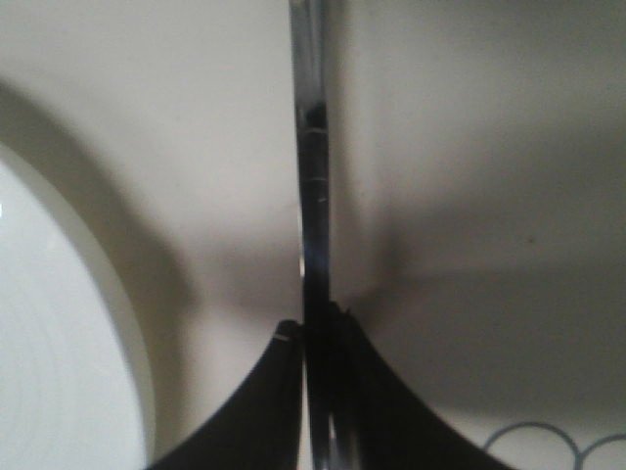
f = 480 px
I need to center on the round white plate @ [72, 410]. Shift left or right?
=> left
What is the remaining forward travel for the fingers to reach the round white plate @ [72, 410] (m)?
=> 0.023 m
